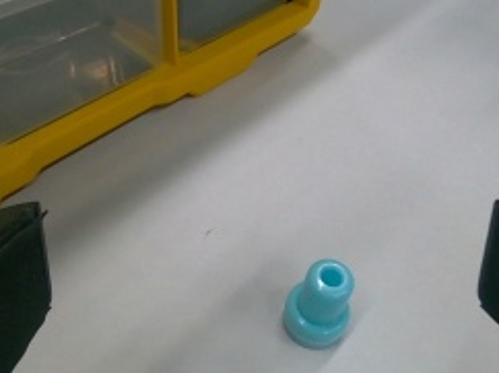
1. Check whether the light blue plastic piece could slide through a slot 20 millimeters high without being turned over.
no
